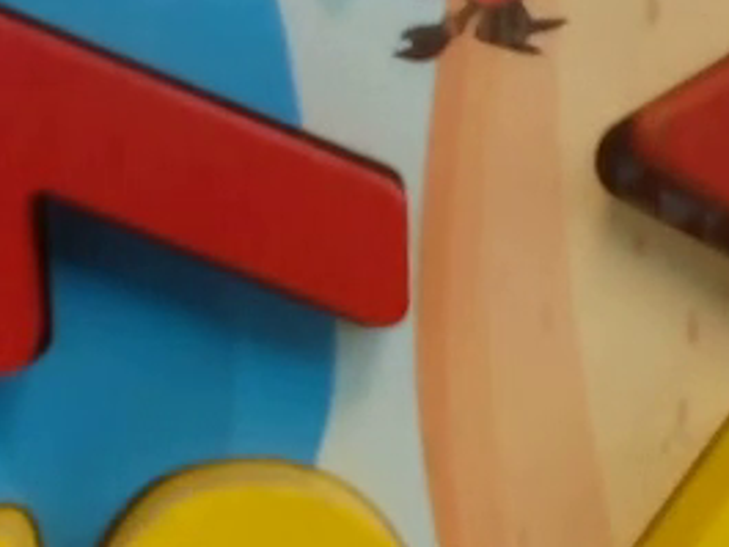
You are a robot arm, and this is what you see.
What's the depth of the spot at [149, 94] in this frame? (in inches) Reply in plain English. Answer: The spot at [149, 94] appears at a camera distance of 4.7 inches.
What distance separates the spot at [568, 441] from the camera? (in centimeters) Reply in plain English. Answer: The spot at [568, 441] is at a depth of 13.0 centimeters.
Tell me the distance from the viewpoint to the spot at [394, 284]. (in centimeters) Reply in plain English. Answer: The camera sees the spot at [394, 284] at a depth of 12.3 centimeters.
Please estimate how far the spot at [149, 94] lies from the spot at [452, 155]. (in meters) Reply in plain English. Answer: The direct distance between the spot at [149, 94] and the spot at [452, 155] works out to 0.023 meters.
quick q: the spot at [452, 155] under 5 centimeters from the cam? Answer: nope
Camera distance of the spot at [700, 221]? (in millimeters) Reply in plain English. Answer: The distance between the lens and the spot at [700, 221] is 127 millimeters.
